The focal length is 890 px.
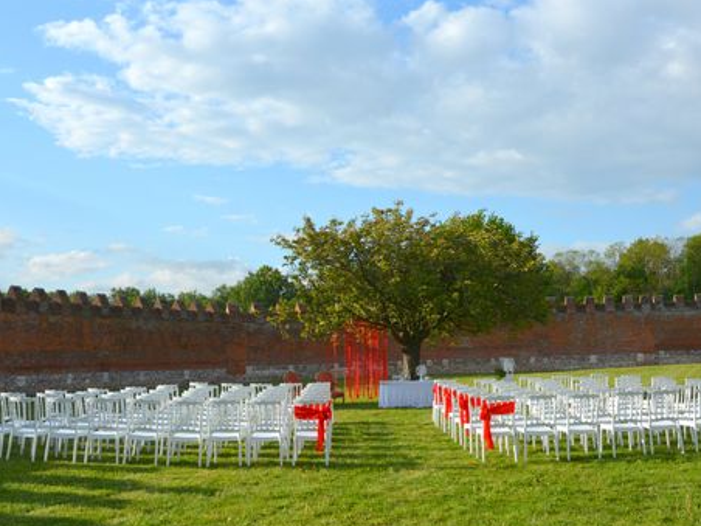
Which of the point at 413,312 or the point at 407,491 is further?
the point at 413,312

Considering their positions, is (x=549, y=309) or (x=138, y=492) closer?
(x=138, y=492)

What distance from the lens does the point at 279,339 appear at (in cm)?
4012

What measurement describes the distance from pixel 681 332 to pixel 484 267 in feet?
85.3

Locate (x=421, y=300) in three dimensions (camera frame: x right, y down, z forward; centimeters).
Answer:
(185, 97, 2325)

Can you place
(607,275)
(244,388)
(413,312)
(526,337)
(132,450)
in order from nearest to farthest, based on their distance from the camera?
(132,450), (244,388), (413,312), (526,337), (607,275)

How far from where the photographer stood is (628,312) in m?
44.8

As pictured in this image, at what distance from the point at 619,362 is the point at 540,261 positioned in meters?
21.1

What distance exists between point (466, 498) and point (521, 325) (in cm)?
1682

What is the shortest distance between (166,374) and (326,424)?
82.3ft

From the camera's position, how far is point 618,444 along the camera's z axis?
1248 centimetres

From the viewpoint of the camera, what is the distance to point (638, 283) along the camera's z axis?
68.4 m

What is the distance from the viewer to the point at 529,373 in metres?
40.3

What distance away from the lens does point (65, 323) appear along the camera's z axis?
105ft

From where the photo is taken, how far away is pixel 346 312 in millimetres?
24017

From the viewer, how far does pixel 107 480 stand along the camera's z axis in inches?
405

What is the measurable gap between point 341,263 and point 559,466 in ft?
44.3

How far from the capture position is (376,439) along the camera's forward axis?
1404 cm

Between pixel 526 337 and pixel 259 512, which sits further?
pixel 526 337

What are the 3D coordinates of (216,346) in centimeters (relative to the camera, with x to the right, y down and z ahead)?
(-569, 355, 3811)

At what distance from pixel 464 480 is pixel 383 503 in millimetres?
1467

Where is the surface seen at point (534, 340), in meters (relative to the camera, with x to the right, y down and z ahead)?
(8.92, 3.76, 43.17)

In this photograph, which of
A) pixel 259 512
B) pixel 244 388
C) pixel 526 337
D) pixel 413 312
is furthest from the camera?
pixel 526 337
